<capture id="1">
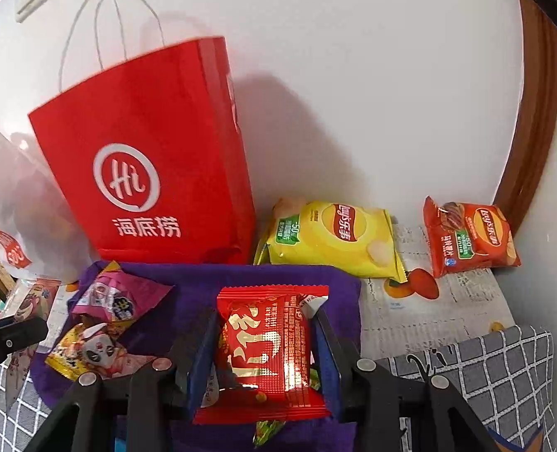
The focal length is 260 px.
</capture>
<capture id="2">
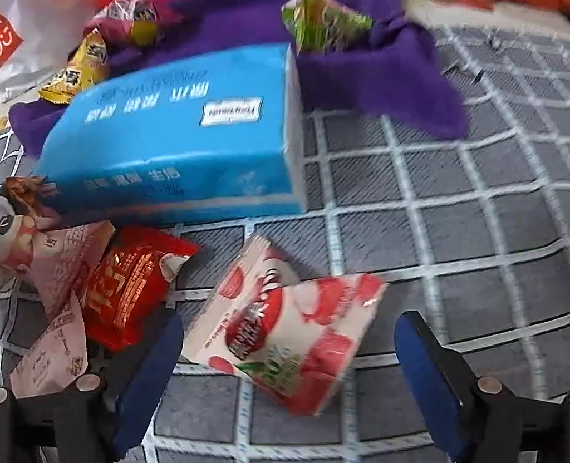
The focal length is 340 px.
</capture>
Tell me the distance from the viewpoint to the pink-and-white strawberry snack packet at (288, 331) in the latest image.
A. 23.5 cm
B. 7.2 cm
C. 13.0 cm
C. 13.0 cm
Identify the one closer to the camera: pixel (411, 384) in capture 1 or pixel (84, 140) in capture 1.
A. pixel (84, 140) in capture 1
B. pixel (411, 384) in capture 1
B. pixel (411, 384) in capture 1
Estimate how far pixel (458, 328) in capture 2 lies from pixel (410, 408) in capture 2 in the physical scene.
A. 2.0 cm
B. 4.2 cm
B. 4.2 cm
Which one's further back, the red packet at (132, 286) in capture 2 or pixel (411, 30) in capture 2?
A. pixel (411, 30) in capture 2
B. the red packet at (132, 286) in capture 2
A. pixel (411, 30) in capture 2
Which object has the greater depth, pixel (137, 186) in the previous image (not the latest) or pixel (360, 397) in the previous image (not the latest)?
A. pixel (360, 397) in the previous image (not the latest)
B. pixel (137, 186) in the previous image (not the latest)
B. pixel (137, 186) in the previous image (not the latest)
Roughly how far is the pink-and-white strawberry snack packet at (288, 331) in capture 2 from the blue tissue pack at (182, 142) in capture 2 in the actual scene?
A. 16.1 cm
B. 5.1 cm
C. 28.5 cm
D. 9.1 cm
D. 9.1 cm
